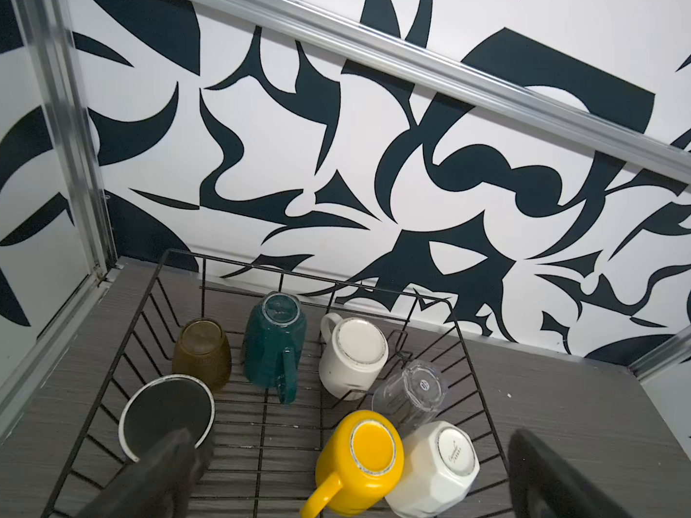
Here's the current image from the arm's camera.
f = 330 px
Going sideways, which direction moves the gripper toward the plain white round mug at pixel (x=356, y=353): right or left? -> right
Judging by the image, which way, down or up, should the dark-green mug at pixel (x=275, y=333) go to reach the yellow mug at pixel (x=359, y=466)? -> down
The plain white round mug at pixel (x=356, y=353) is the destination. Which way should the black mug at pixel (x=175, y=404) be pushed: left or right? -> right
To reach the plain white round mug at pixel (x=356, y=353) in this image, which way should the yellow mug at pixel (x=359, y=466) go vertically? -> up
